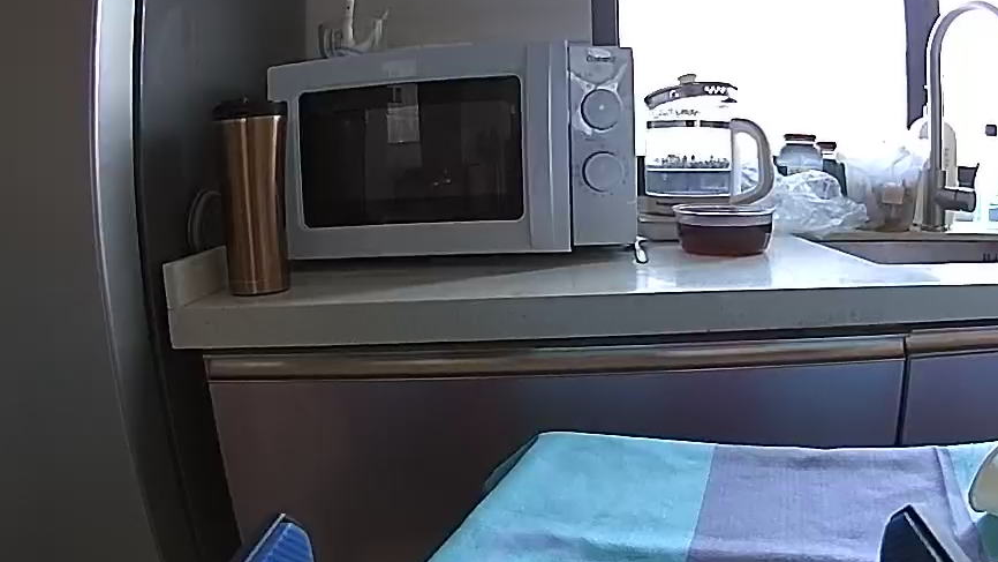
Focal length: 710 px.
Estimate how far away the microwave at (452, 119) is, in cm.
84.0
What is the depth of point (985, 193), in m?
1.23
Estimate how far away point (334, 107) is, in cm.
79.3
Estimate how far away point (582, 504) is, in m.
0.42
